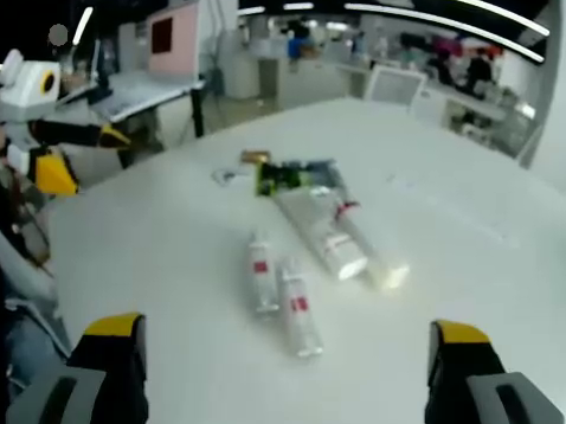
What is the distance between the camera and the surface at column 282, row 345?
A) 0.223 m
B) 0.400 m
A) 0.223 m

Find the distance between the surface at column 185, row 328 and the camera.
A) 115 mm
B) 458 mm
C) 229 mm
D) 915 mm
C) 229 mm

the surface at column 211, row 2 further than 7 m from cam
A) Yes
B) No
B) No

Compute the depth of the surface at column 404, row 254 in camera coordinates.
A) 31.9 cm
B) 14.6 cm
A) 31.9 cm

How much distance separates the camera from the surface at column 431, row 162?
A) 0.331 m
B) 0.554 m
B) 0.554 m

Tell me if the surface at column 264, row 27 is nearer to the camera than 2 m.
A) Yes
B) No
B) No

